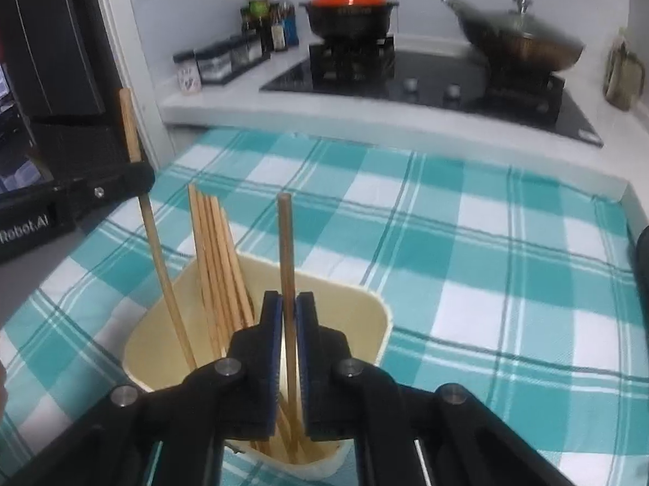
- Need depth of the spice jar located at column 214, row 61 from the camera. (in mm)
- 773 mm
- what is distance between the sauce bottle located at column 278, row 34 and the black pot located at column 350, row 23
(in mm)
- 376 mm
